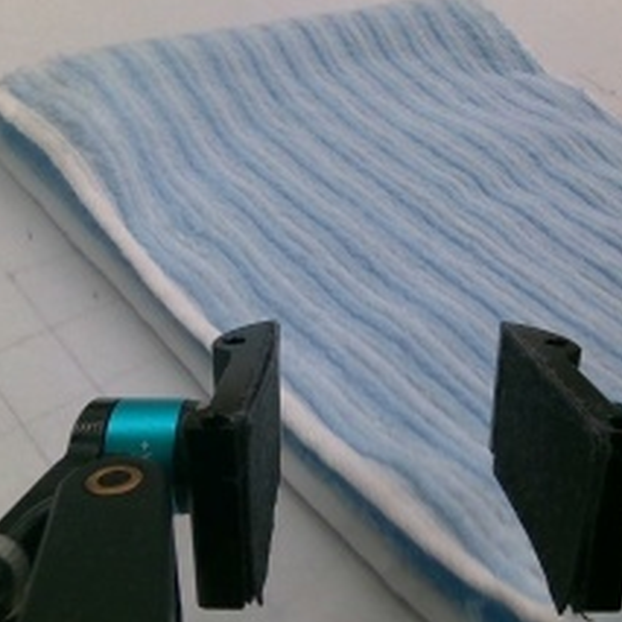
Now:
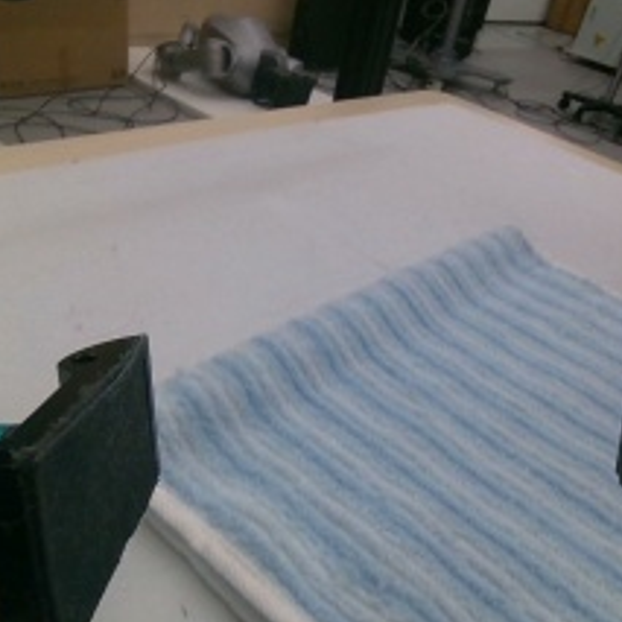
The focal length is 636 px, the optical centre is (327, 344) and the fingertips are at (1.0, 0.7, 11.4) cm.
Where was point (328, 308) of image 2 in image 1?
[229, 33]
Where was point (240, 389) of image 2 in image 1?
[150, 107]
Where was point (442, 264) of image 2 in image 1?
[363, 16]
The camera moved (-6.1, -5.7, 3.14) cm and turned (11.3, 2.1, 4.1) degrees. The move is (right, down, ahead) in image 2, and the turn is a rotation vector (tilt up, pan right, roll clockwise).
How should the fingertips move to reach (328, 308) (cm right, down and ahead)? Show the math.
Match in image 1: (229, 33)
Lens distortion: small
With the camera's turn undone = (229, 33) rotated by (-11.3, -2.1, -4.1) degrees = (196, 183)
Parallax in x = 196 - 328 = -132 px
Pixels from centre = 196 - 327 = -131 px
Depth = (focal length · move right - pixels from centre · move ahead) / parallax = (636 · (-6.1) - (-131) · 3.14) / (-132) = (-3879.6 - (-411.34)) / (-132) = -3468.26 / (-132) = 26.3 cm
Right of the camera = (x - centre x) · depth / focal length = (328 - 327) · 26.3 / 636 = 0.0 cm
Down from the camera = (y - centre y) · depth / focal length = (308 - 344) · 26.3 / 636 = -1.5 cm
Offset = (right, down, depth) - fingertips = (0.0, -1.5, 26.3) - (1.0, 0.7, 11.4) = (-1.0, -2.2, 14.9) cm
Between the fingers? no
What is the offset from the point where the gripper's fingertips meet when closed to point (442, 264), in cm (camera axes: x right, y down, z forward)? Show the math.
Match in image 1: (363, 16)
Lens distortion: small
With the camera's turn undone = (363, 16) rotated by (-11.3, -2.1, -4.1) degrees = (320, 161)
Parallax in x = 320 - 442 = -122 px
Pixels from centre = 320 - 327 = -7 px
Depth = (focal length · move right - pixels from centre · move ahead) / parallax = (636 · (-6.1) - (-7) · 3.14) / (-122) = (-3879.6 - (-21.98)) / (-122) = -3857.62 / (-122) = 31.6 cm
Right of the camera = (x - centre x) · depth / focal length = (442 - 327) · 31.6 / 636 = 5.7 cm
Down from the camera = (y - centre y) · depth / focal length = (264 - 344) · 31.6 / 636 = -4.0 cm
Offset = (right, down, depth) - fingertips = (5.7, -4.0, 31.6) - (1.0, 0.7, 11.4) = (4.7, -4.7, 20.2) cm
Between the fingers? no
